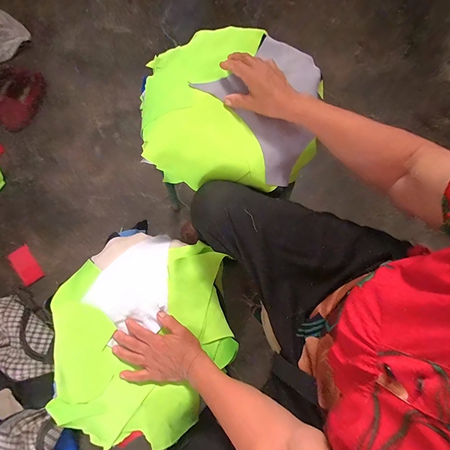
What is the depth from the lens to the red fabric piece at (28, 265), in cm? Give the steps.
Edge pixels: (15, 250), (36, 282)
Real size across the line of sight ≈ 12.5 cm
Size in pixels = √((36 - 15)² + (282 - 250)²) = 38 px
Focal length ≈ 270 px
Distance from the camera = focal length · real size / size in pixels = 270 · 12.5 / 38 = 88.8 cm
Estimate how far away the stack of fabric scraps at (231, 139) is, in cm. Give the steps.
Edge pixels: (139, 97), (322, 95)
Real size across the line of sight ≈ 33.8 cm
Size in pixels = √((322 - 139)² + (97 - 95)²) = 183 px
Distance from the camera = focal length · real size / size in pixels = 270 · 33.8 / 183 = 49.9 cm
